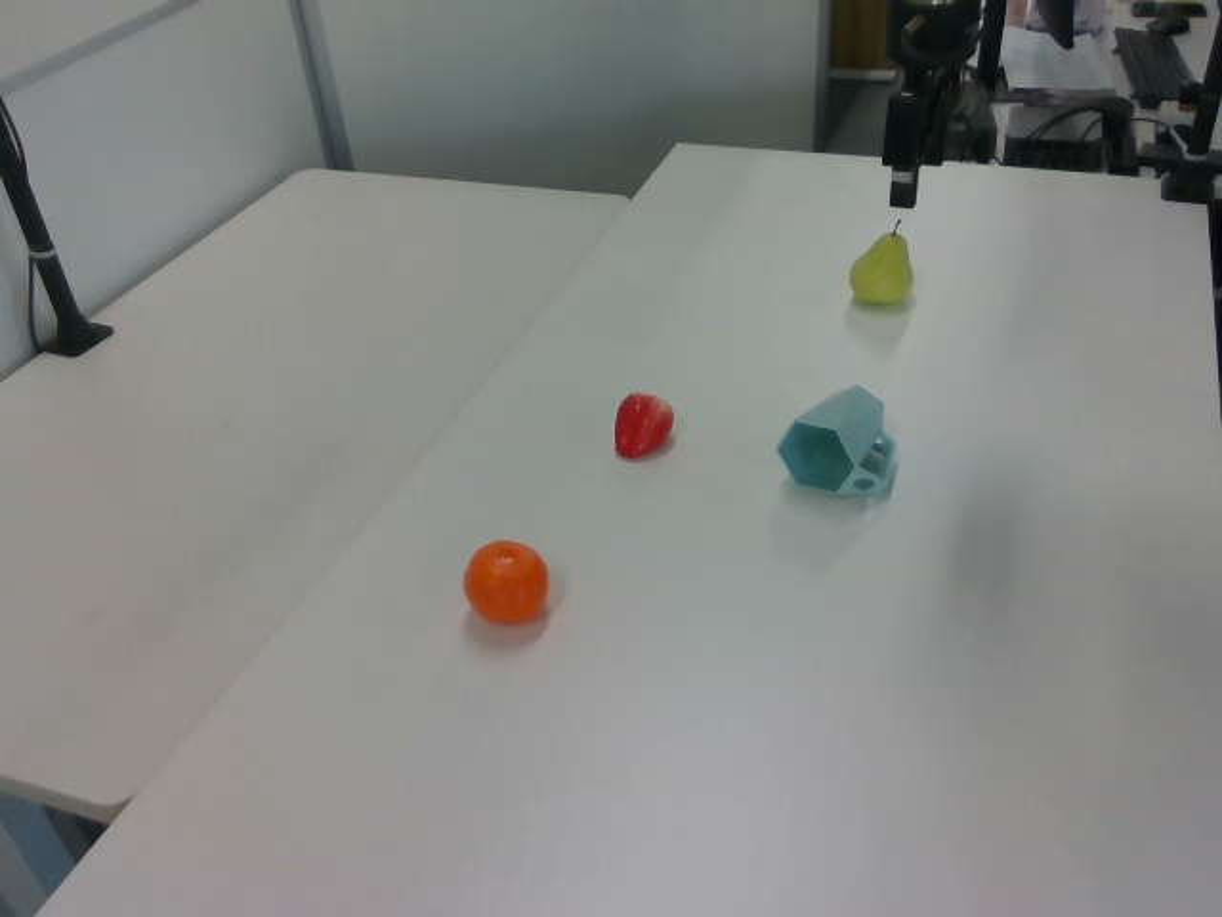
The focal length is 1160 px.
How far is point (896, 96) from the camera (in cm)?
92.5
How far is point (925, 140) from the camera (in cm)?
95.8
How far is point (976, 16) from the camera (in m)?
0.92
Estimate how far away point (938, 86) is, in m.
0.96
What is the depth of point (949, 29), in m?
0.91
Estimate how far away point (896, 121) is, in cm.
93.2
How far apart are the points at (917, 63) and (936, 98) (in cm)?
3.9
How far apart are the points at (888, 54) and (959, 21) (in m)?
0.06
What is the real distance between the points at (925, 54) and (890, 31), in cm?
3.5
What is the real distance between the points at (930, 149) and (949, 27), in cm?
15.2
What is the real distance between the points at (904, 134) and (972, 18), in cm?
10.1
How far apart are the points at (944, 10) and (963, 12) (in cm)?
1.5
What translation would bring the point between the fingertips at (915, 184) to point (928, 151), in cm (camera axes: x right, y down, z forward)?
1.8, -3.5, 2.3
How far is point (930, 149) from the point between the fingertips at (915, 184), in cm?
4.6
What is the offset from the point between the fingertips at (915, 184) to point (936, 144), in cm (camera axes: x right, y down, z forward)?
2.3, -4.0, 1.6
